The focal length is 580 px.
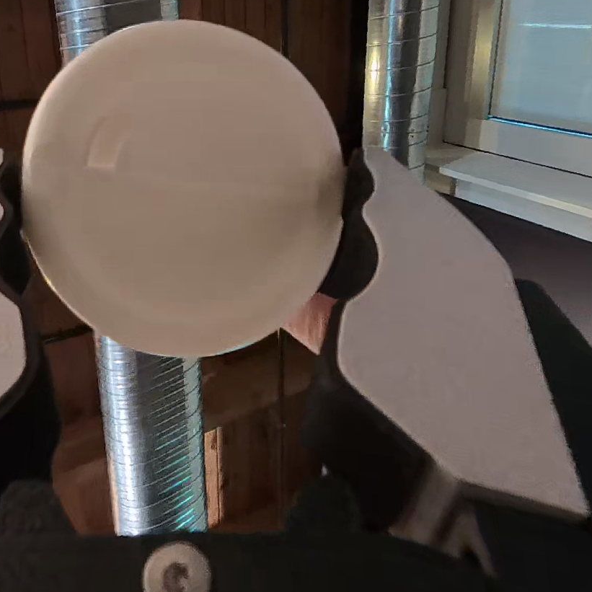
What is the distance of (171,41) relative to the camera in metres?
0.11

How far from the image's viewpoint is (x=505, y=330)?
0.291ft

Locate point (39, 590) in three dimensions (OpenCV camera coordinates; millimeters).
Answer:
(-23, 24, 53)

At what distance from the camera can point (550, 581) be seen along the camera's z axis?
0.07 metres

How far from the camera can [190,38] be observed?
0.11 metres

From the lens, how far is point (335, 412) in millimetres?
78

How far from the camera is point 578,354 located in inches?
3.44

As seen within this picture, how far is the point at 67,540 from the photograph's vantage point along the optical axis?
56mm

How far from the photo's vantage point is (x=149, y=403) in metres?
2.56

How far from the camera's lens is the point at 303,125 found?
0.12m

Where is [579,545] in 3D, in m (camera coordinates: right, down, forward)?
(0.026, 0.022, 0.069)
